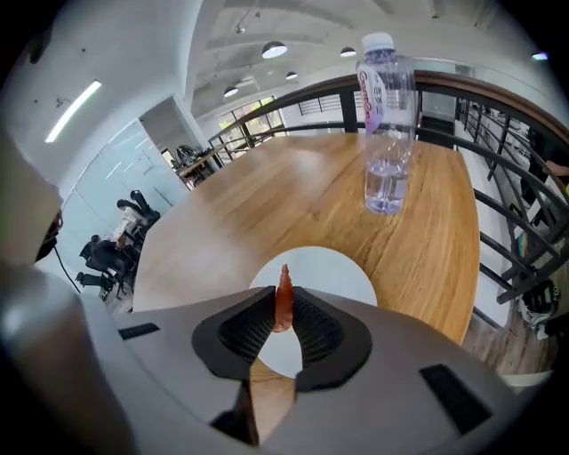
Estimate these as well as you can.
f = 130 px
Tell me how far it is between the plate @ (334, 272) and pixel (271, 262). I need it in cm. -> approx 7.9 centimeters
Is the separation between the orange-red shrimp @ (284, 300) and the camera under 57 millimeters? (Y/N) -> N
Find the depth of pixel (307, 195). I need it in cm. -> Around 26.5 centimeters.
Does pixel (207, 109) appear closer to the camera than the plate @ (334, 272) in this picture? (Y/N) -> N
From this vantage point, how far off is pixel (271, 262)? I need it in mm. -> Approximately 169 millimeters.
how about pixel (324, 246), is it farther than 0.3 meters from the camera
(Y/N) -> N
